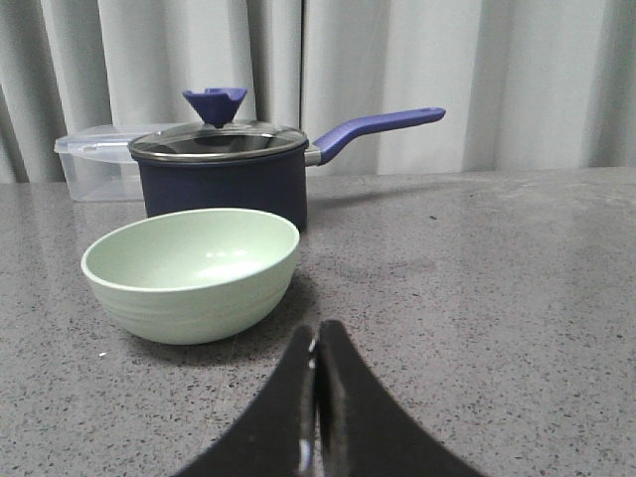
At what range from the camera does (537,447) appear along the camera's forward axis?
220 mm

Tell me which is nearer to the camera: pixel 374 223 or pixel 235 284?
pixel 235 284

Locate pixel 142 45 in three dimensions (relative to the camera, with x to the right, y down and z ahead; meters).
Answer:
(-0.233, -0.245, 0.666)

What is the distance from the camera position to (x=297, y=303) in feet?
1.155

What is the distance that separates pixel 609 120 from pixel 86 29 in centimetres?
73.1

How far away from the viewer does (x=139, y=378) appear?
277mm

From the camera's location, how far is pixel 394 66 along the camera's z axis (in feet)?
2.165

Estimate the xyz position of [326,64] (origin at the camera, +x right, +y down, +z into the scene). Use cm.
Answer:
(1.5, -21.1, 63.6)

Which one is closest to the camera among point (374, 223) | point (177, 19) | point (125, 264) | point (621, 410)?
point (621, 410)

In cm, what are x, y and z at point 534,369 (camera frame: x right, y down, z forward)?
(12.1, 7.8, 27.2)

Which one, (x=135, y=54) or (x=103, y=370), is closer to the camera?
(x=103, y=370)

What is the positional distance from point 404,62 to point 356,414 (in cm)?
64.1

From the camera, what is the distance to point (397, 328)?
31.5 cm

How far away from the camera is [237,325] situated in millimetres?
284

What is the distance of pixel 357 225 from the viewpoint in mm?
500

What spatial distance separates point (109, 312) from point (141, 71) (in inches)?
19.27

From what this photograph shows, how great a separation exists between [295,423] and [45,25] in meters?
0.763

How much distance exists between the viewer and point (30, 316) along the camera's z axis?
34.7 centimetres

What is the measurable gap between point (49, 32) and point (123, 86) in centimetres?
11.5

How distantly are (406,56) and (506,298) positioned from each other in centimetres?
41.2

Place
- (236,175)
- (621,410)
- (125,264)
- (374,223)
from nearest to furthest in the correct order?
(621,410) < (125,264) < (236,175) < (374,223)

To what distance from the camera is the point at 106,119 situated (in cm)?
72.1

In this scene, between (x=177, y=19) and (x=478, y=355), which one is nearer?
(x=478, y=355)
